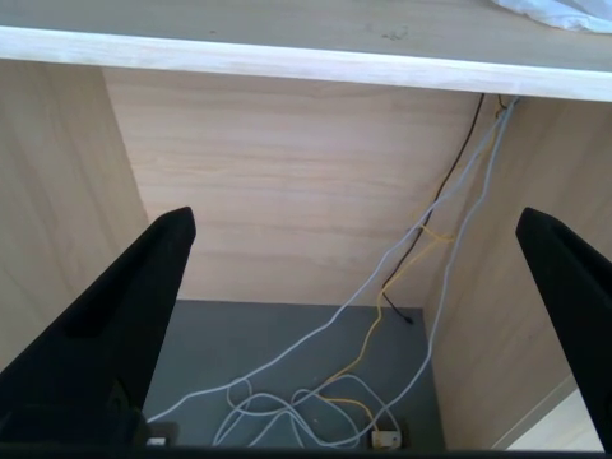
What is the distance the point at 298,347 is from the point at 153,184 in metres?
0.546

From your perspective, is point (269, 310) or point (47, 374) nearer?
point (47, 374)

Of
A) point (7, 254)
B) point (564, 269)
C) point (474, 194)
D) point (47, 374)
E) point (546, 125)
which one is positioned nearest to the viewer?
point (47, 374)

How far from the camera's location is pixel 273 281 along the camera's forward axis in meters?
1.141

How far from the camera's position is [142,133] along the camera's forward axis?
2.708 feet

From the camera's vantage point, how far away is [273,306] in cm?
119.0

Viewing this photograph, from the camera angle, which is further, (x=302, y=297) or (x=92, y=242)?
(x=302, y=297)

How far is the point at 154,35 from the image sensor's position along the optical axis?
25.9 cm

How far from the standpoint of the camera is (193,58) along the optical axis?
26.5cm

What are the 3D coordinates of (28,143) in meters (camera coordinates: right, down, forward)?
(-0.366, -0.113, 0.587)

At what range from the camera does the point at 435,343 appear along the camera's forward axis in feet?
3.579

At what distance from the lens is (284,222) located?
98.6cm

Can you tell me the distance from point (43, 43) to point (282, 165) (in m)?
0.618

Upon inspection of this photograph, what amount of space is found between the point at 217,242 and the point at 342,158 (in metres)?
0.384

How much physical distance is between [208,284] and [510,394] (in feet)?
2.548

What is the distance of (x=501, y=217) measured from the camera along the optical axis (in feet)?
2.501

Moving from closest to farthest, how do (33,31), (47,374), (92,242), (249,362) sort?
(47,374) → (33,31) → (92,242) → (249,362)

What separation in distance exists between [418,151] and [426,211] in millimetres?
163

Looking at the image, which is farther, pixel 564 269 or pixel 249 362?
pixel 249 362

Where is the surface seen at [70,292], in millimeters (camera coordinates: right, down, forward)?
(-376, 103, 700)

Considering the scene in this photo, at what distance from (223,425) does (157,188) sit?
0.565 metres

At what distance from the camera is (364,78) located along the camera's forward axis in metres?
0.267

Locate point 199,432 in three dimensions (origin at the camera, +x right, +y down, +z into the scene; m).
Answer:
(-0.246, 0.474, 0.988)
